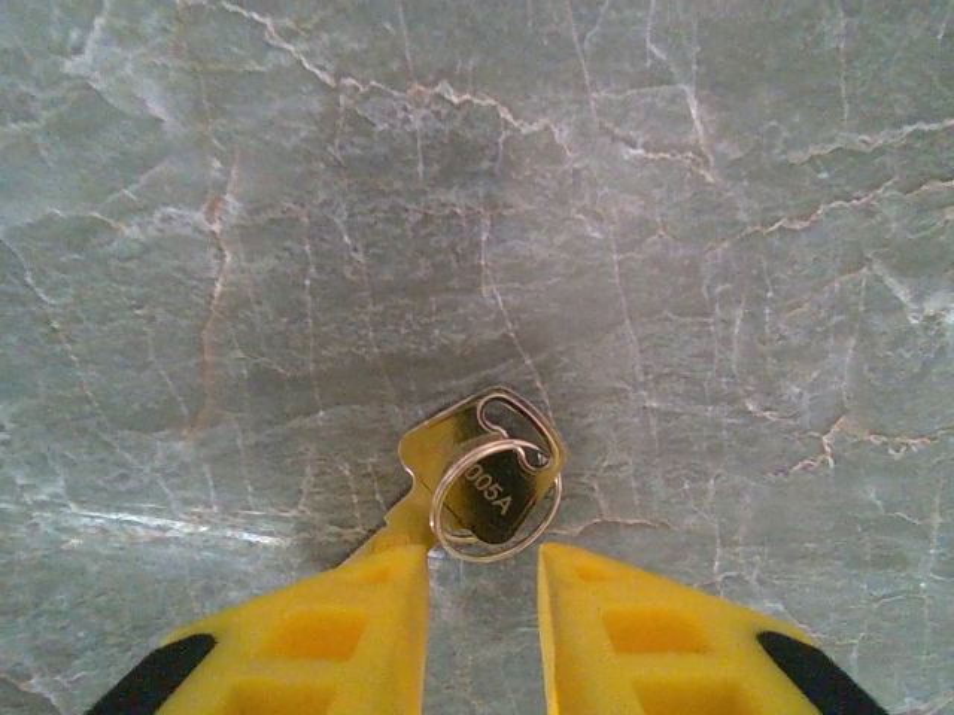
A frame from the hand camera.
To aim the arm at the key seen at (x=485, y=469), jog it 0 mm left and 15 mm up.
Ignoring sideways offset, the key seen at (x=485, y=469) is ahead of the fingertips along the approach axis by 7 mm.
